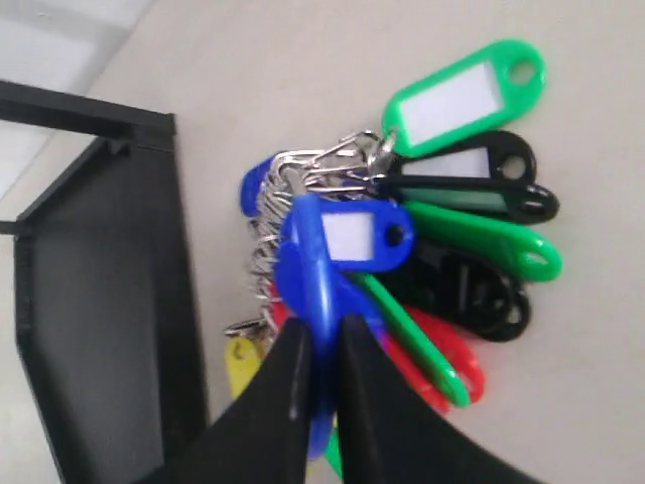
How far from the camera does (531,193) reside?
129 millimetres

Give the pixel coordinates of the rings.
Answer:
[323, 166]

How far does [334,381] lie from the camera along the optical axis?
0.086 metres

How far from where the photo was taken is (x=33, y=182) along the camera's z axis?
0.477 m

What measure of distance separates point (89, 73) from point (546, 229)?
1.126ft

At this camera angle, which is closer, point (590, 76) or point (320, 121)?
point (590, 76)

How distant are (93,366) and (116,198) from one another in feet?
0.350

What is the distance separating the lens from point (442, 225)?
0.143 metres

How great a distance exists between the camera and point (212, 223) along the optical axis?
0.251 m

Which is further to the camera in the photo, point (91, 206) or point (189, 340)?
point (91, 206)

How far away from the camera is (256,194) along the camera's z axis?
0.208m

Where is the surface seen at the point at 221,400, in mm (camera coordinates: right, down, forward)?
(-47, 84, 234)

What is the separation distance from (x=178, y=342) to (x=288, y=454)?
190mm

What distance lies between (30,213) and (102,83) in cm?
12.4

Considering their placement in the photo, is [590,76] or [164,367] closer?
[590,76]

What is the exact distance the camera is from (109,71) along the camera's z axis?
0.357 meters

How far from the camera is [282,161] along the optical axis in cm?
19.6

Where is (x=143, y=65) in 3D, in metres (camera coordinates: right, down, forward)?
(-0.113, -0.100, 0.318)
